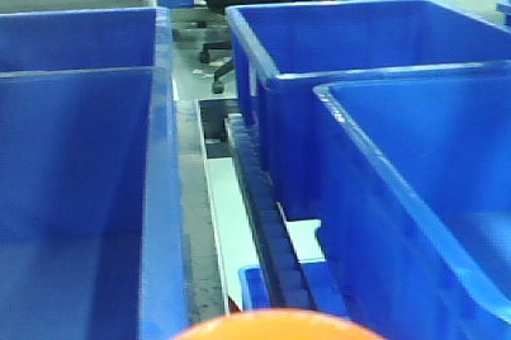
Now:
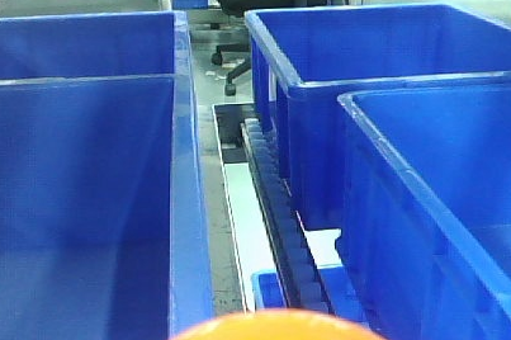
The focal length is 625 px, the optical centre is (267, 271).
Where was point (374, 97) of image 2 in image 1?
[350, 87]
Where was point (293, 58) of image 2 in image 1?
[272, 51]
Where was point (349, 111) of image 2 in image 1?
[324, 101]
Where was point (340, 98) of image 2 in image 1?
[316, 89]
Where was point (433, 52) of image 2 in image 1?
[412, 46]
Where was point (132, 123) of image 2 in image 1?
[112, 115]
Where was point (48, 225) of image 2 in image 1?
[31, 217]
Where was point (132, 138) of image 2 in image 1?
[112, 130]
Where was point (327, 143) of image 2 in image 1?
[306, 135]
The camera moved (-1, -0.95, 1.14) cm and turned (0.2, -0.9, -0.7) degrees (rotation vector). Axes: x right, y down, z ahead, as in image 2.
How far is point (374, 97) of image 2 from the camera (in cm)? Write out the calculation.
Same point in image 1: (350, 87)
Lens distortion: small
With the camera's turn undone = (350, 87) rotated by (-0.2, 0.9, 0.7) degrees = (362, 90)
Shift in x = 362 - 374 = -12 px
Pixels from centre = 362 - 267 = 95 px
Depth = (focal length * move right - pixels from centre * move ahead) / shift = (625 * (-1) - 95 * 1.14) / (-12) = (-625 - 108.3) / (-12) = -733.3 / (-12) = 61.1 cm
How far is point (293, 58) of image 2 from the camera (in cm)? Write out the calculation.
Same point in image 1: (272, 51)
Lens distortion: small
With the camera's turn undone = (272, 51) rotated by (-0.2, 0.9, 0.7) degrees = (284, 54)
Shift in x = 284 - 293 = -9 px, too small to triangulate
Depth by eye ≈ 99.8 cm
